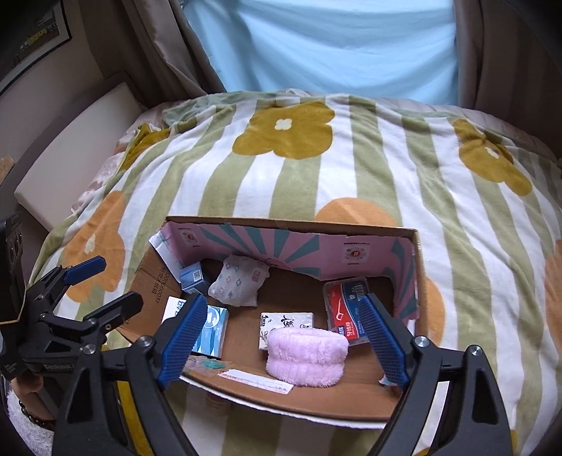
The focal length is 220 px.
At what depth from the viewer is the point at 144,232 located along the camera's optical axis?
0.363 m

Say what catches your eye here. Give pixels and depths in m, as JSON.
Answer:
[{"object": "small blue box", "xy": [193, 277], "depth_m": 0.276}, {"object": "pink fluffy cloth", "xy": [305, 354], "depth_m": 0.173}, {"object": "open cardboard box", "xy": [281, 396], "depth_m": 0.134}, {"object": "striped flowered blanket", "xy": [351, 168], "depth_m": 0.370}, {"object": "tissue pack", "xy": [286, 321], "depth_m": 0.234}, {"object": "patterned soft pack", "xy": [239, 280], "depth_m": 0.260}]

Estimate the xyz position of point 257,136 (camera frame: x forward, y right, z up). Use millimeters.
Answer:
(484, -59, 252)

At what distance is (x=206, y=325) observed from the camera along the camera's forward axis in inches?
9.48

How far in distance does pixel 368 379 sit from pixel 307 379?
8.2 cm

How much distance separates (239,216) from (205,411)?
0.313m

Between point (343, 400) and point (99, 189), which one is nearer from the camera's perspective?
point (343, 400)

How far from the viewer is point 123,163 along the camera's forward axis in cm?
50.1

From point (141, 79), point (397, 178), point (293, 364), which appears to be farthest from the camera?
point (141, 79)

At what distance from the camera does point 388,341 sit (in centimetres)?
7.5

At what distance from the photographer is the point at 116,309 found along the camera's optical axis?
0.114 meters

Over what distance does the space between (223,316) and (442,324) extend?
0.274m

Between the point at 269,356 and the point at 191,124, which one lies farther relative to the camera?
the point at 191,124

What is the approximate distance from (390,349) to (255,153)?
44.9 cm

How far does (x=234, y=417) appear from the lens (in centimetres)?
20.3

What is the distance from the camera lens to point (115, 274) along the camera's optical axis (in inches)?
13.66

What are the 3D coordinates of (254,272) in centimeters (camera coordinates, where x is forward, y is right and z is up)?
(26.5, -3.4, -4.2)

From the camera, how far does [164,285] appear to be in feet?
0.876
